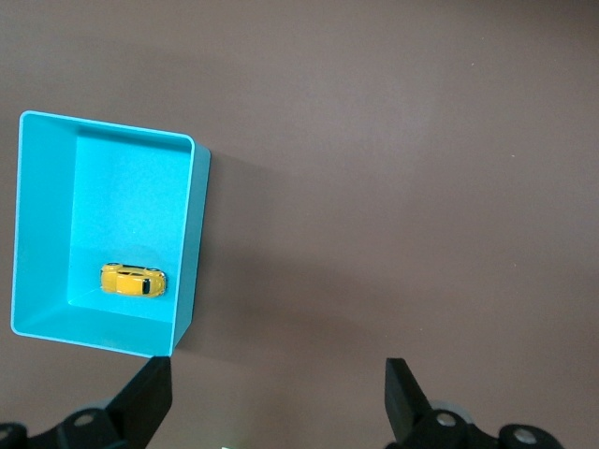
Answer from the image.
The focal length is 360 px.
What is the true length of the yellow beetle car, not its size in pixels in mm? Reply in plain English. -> 102 mm or so.
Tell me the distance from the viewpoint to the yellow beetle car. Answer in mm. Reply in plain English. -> It's about 572 mm away.
